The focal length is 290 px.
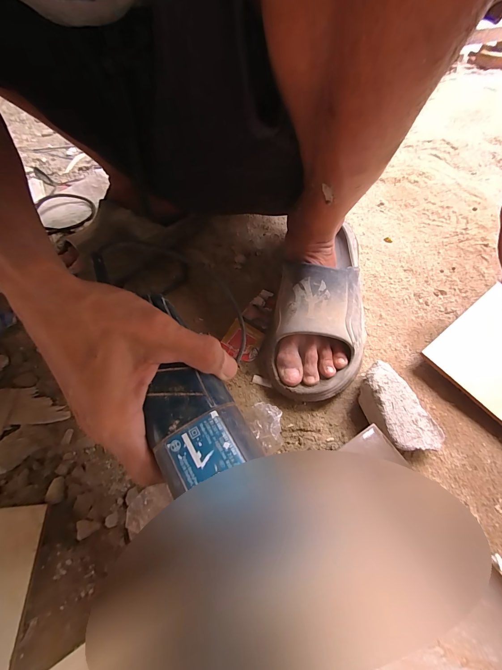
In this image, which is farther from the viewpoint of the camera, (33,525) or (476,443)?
(476,443)

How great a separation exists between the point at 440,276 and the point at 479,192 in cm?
30.4

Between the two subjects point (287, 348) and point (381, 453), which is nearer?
point (381, 453)

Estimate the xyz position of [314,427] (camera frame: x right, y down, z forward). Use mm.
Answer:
(76, 111, 352)

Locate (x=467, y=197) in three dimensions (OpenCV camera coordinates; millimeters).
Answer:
(444, -282, 602)

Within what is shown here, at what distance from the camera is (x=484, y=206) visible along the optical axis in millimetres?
582

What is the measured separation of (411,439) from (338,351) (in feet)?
0.398

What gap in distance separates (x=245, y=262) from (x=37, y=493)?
406mm

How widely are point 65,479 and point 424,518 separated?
353 millimetres

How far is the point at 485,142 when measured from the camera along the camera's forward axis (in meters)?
0.776

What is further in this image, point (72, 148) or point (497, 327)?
point (72, 148)

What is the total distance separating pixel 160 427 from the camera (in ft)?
0.593

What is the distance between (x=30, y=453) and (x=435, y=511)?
1.341ft

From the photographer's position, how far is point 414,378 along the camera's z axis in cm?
38.8

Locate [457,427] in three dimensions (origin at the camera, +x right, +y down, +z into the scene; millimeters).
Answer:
(246, 110, 351)

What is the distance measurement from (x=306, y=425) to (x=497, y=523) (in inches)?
8.43

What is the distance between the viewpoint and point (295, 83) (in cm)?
16.9

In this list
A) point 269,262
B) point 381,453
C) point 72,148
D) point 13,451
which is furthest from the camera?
point 72,148

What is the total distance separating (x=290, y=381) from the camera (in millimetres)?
353

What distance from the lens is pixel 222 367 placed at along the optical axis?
20.2 cm

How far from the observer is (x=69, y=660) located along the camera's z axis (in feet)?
0.617

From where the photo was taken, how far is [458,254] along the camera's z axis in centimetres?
50.2

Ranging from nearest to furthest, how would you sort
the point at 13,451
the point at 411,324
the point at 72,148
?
the point at 13,451, the point at 411,324, the point at 72,148
